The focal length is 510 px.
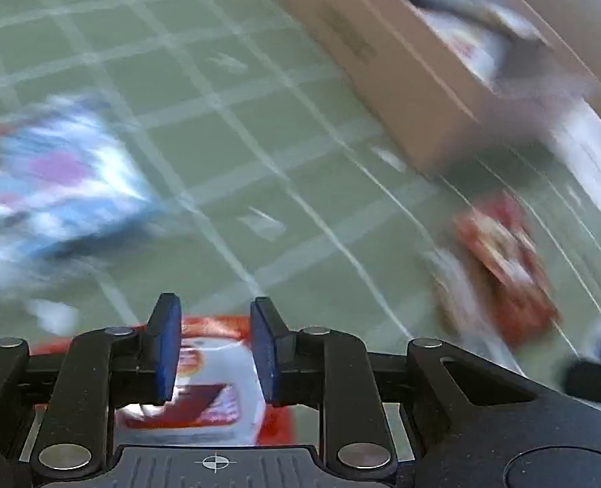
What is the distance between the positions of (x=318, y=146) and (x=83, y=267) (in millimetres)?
140

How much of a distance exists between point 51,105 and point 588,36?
818 mm

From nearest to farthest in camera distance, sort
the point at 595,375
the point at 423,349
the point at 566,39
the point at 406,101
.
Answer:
the point at 423,349 → the point at 595,375 → the point at 406,101 → the point at 566,39

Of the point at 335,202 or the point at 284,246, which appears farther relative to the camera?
the point at 335,202

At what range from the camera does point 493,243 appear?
0.838 feet

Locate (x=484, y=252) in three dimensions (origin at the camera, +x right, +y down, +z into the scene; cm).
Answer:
(9.5, 0.6, 25.0)

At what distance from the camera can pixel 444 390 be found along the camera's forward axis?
0.084 meters

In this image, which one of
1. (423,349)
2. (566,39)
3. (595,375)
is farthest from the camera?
(566,39)

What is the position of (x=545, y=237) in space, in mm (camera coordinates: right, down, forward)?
(163, 0, 307)

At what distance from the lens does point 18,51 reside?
21.7 cm

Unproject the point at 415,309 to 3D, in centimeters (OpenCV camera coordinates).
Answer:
(5.4, 3.1, 23.2)

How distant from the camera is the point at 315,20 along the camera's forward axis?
31.9 cm

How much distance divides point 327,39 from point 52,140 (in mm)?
201

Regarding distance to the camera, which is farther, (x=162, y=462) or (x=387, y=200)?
(x=387, y=200)

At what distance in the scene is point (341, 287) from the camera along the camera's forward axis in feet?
0.727

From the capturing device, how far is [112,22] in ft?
0.839

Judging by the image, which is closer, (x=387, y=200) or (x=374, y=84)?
(x=387, y=200)

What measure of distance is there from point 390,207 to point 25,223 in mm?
176

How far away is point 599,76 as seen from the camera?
69.5 cm

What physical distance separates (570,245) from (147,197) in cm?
28.0

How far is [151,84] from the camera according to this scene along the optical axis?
0.789ft

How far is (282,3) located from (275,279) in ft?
0.734

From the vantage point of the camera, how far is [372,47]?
0.288 meters
